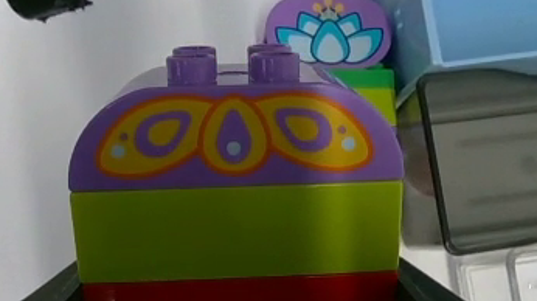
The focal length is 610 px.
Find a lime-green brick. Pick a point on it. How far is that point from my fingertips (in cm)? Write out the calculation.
Where the fingertips would meet: at (242, 273), depth: about 14.9 cm
Lime-green brick: at (275, 230), depth: about 11.7 cm
Ahead = object depth - fingertip depth = 11.7 - 14.9 = -3.2 cm
Right of the fingertips: about 0.7 cm
Down from the fingertips: about -1.3 cm
Total distance = sqrt(ahead^2 + right^2 + down^2) = sqrt((-3.2)^2 + 0.7^2 + (-1.3)^2) = 3.5 cm
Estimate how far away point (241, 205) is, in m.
0.115
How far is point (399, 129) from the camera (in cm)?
30.2
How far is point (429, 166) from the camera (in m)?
0.278
